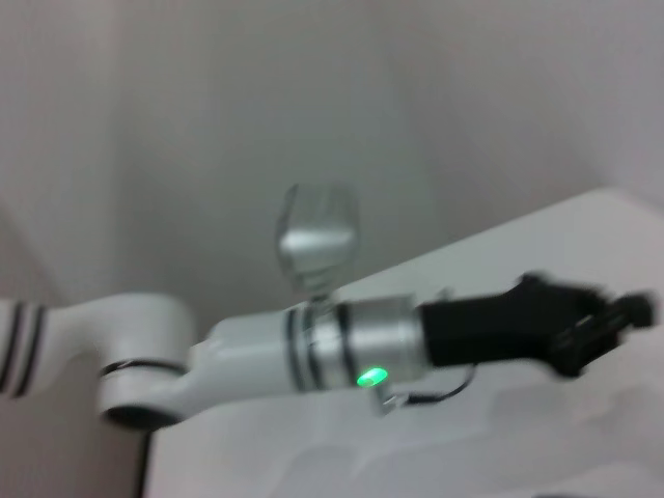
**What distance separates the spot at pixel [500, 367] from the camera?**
Approximately 0.542 m.

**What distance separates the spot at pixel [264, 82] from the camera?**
Approximately 1.000 m.

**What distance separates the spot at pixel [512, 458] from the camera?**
Approximately 0.455 m.

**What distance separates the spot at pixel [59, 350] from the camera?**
Approximately 0.416 m.

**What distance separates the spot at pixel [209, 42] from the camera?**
Approximately 0.965 m.

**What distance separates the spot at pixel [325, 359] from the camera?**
Approximately 0.399 m.

